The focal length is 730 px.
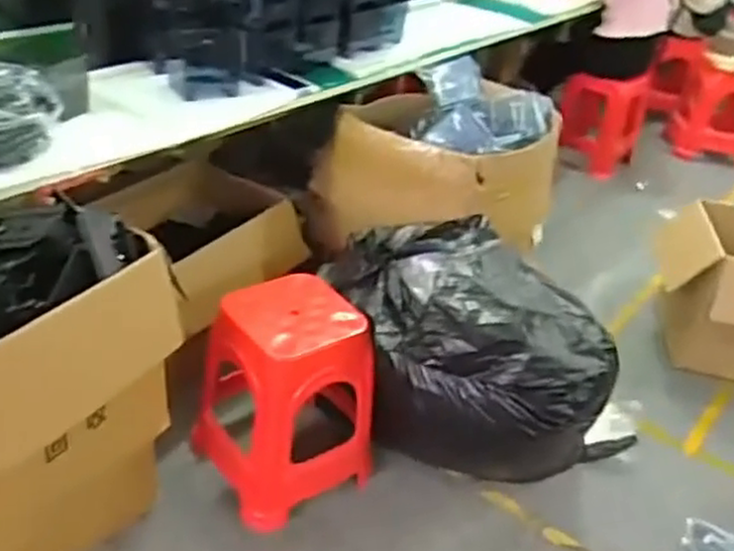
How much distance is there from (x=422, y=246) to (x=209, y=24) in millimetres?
1028

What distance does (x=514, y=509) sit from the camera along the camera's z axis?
1966 mm

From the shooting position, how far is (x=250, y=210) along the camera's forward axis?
245.9 cm

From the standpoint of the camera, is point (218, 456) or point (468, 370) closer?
point (468, 370)

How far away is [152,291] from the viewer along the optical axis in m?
1.346

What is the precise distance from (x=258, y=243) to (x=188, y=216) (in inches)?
12.62

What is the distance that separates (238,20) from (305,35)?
0.724 feet

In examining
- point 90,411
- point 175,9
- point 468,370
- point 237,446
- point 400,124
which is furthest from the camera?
point 400,124

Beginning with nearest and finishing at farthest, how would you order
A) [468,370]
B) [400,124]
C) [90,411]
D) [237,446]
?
[90,411] < [468,370] < [237,446] < [400,124]

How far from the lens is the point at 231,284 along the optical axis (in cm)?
216.9

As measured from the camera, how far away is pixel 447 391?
1689 mm

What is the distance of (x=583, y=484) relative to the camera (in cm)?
217.7

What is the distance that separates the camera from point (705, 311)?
2473 mm

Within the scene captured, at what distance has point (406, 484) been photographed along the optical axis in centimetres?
192.4

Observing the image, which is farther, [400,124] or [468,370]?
[400,124]

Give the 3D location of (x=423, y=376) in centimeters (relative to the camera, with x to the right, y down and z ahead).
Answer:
(12.6, 22.9, 168.8)

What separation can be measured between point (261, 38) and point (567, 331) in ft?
4.350

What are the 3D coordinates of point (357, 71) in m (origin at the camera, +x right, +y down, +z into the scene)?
(-0.037, -0.688, 2.505)

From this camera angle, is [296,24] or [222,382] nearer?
[222,382]

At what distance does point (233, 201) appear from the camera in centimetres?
242.6

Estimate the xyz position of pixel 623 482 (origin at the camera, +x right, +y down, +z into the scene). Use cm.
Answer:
(71.9, 58.4, 214.7)

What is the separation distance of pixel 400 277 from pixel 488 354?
34.3cm

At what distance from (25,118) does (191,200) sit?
84.5 cm
